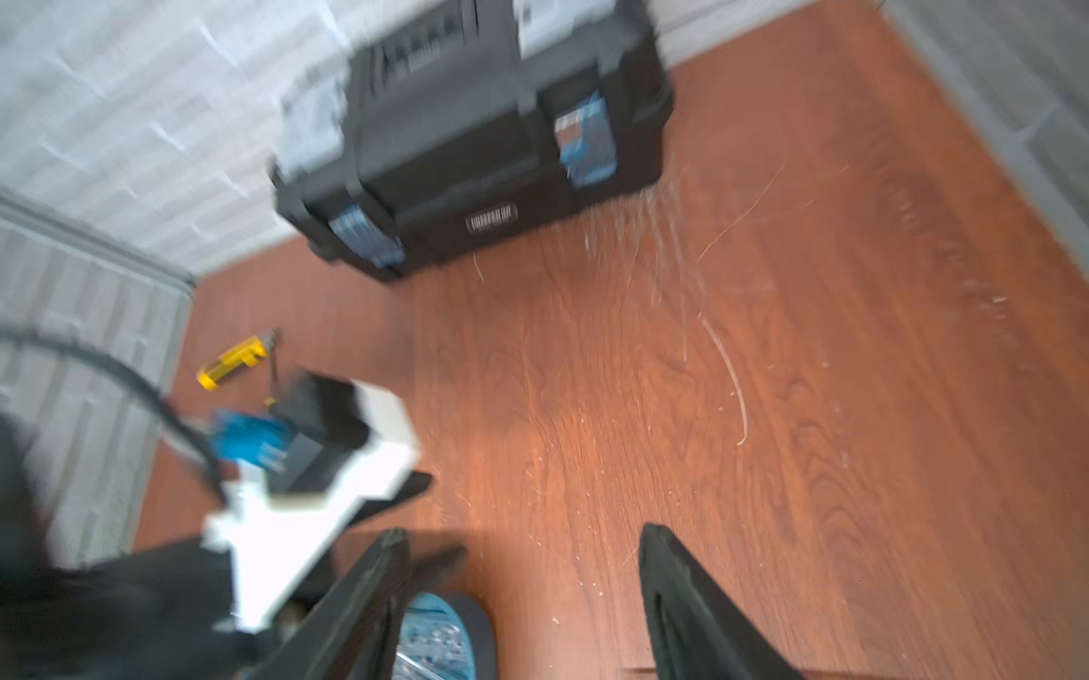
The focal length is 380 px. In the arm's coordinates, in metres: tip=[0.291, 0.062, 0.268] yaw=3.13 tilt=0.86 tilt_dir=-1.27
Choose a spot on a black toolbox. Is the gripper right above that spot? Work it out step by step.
Black toolbox: pixel (467, 131)
Where the gripper would land: (636, 504)
Error right in the image ≈ -0.102 m
Error up in the image ≈ 0.280 m
Image right, in the arm's axes = (cos(yaw), sin(yaw)) = (cos(3.13), sin(3.13)) = (-1.000, 0.012)
Image up, in the arm's axes = (-sin(yaw), cos(yaw)) = (-0.012, -1.000)
Move = error right × image right + error up × image up = -0.102 × (-1.000, 0.012) + 0.280 × (-0.012, -1.000) = (0.099, -0.281) m
New position = tip + move = (0.291, 0.062) + (0.099, -0.281) = (0.390, -0.219) m
Length of the move = √(0.099² + (-0.281)²) = 0.298 m
Lined up (within 0.02 m)? 0.298 ≥ 0.02, so no
